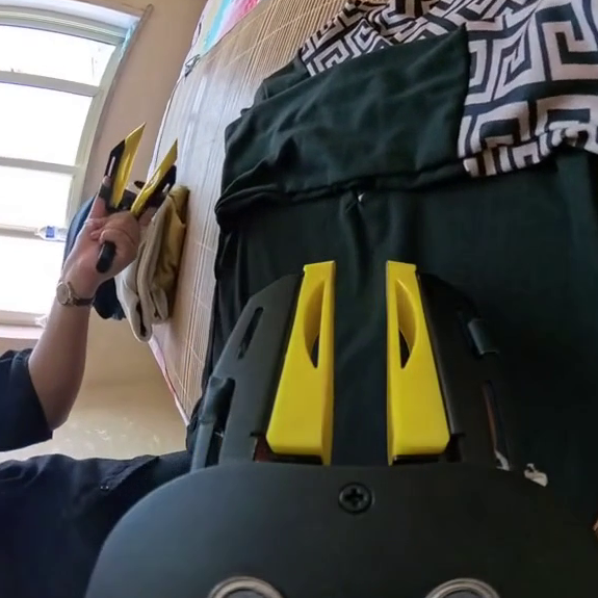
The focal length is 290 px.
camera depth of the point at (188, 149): 621 mm
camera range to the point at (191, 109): 663 mm
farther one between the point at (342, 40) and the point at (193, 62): the point at (193, 62)
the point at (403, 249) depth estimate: 188 mm
